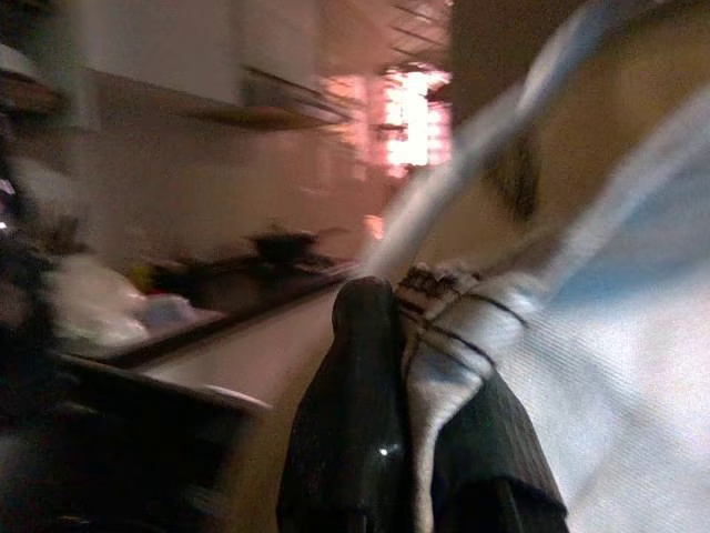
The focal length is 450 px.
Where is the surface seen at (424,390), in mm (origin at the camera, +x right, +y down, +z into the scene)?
(9, 16, 61)

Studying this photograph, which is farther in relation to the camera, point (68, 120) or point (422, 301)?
point (68, 120)

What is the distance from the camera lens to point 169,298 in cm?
93.1

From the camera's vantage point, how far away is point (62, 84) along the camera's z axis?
2.914 feet

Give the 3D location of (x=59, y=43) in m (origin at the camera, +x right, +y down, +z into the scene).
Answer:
(-0.580, -0.441, 0.868)

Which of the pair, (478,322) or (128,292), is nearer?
(478,322)

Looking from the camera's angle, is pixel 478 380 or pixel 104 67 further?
pixel 104 67

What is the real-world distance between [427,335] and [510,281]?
0.048ft

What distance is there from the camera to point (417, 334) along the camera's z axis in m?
0.07

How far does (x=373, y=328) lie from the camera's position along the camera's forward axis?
0.07 metres

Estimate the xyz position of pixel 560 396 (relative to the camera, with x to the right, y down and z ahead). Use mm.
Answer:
(39, 25, 87)

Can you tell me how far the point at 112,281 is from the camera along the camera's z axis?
0.90 meters

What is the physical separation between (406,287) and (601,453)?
5.1 centimetres

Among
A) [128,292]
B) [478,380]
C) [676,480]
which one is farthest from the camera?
[128,292]

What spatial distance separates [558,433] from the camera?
0.287 feet

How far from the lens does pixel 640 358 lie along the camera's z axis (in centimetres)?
8.8

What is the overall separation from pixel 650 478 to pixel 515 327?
54 millimetres

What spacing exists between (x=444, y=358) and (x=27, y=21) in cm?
114.6

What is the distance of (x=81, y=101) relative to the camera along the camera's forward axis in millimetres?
890

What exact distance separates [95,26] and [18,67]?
164mm

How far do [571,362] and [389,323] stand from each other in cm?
3.9

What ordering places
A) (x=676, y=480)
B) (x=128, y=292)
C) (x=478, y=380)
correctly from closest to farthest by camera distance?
1. (x=478, y=380)
2. (x=676, y=480)
3. (x=128, y=292)

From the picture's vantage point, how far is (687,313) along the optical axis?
0.301 ft
